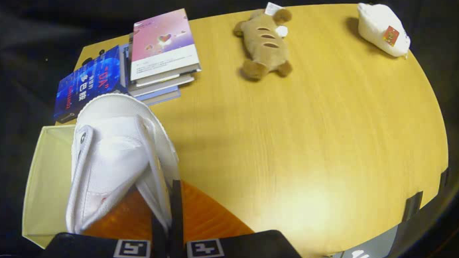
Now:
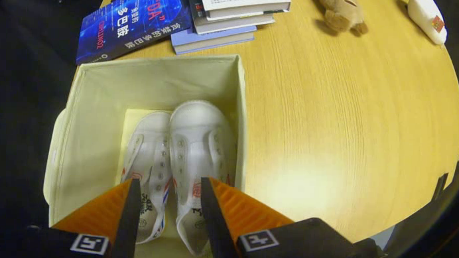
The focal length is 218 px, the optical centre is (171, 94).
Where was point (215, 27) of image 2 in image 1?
[145, 90]
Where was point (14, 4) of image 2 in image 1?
[9, 62]
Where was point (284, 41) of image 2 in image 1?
[205, 94]
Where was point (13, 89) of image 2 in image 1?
[12, 133]
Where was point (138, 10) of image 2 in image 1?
[93, 78]
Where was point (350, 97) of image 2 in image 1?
[264, 138]
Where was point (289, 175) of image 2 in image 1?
hidden
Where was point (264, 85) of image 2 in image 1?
[183, 134]
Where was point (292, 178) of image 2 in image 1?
hidden
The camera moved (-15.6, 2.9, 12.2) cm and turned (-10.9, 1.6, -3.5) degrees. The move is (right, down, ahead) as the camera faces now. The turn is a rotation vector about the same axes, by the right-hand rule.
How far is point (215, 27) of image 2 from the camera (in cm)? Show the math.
In image 1: (145, 90)
Lens distortion: too large to triangulate
Estimated depth ≈ 37.6 cm
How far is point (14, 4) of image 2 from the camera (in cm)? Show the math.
In image 1: (9, 62)
Lens distortion: too large to triangulate
Estimated depth ≈ 58.0 cm
